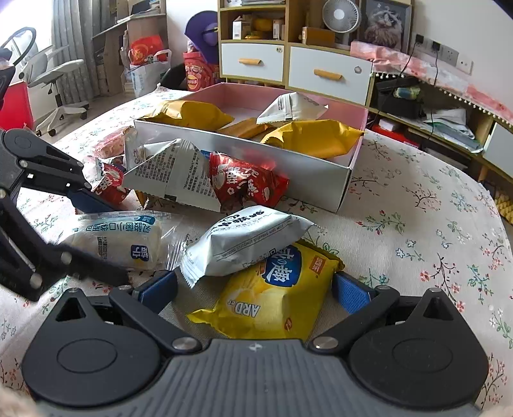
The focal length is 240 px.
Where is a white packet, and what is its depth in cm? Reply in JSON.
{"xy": [253, 233], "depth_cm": 13.2}
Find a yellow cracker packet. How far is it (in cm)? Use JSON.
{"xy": [323, 139], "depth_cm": 21.7}
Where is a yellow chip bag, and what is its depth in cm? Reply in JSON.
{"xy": [275, 299], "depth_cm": 11.8}
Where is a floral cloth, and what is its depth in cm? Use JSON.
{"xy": [414, 225], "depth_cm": 19.4}
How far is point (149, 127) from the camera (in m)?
0.241
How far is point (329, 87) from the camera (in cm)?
87.7
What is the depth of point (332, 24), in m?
0.762
